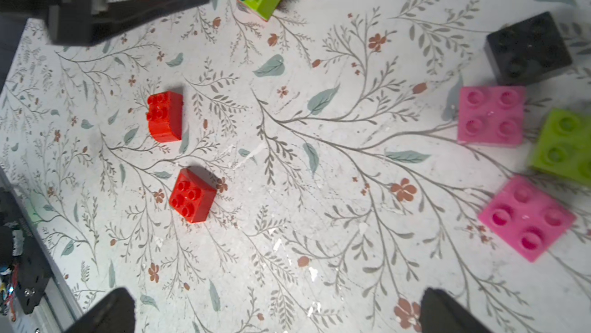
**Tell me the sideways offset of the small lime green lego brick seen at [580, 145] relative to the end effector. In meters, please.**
0.154 m right

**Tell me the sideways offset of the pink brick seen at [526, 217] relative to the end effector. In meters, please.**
0.131 m right

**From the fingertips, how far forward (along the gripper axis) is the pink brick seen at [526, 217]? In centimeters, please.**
6.6 cm

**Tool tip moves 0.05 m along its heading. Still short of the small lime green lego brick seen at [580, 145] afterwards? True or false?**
true

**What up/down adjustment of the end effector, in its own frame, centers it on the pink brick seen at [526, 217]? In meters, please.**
0.024 m down

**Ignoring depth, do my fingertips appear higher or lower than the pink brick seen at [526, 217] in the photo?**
lower

